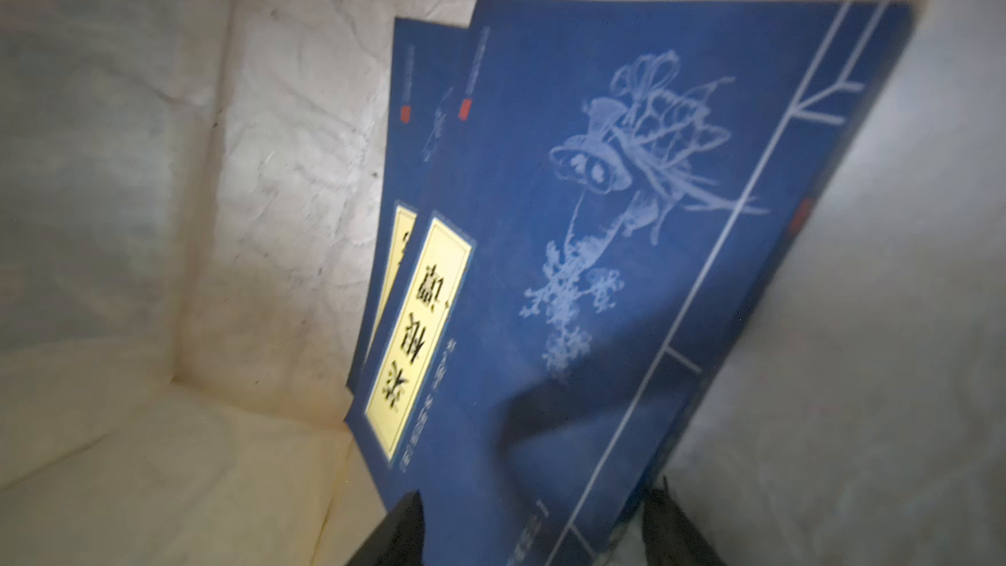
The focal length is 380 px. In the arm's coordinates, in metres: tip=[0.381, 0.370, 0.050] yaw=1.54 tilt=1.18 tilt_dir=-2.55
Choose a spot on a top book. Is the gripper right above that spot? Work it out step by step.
Top book: pixel (594, 263)
Going straight down, the gripper lands at: (556, 518)
Gap right in the picture ≈ 0.025 m
Gap up in the picture ≈ 0.055 m
Picture right, in the arm's axes = (cos(yaw), sin(yaw)) = (cos(1.54), sin(1.54)) = (0.031, 1.000)
Picture up, in the arm's axes = (-sin(yaw), cos(yaw)) = (-1.000, 0.031)
Move = gap right × picture right + gap up × picture up = 0.025 × (0.031, 1.000) + 0.055 × (-1.000, 0.031) = (-0.054, 0.027) m
New position = tip + move = (0.381, 0.370) + (-0.054, 0.027) = (0.327, 0.397) m
Length of the move = √((-0.054)² + 0.027²) = 0.060 m
Lined up (within 0.02 m)? 0.060 ≥ 0.02, so no
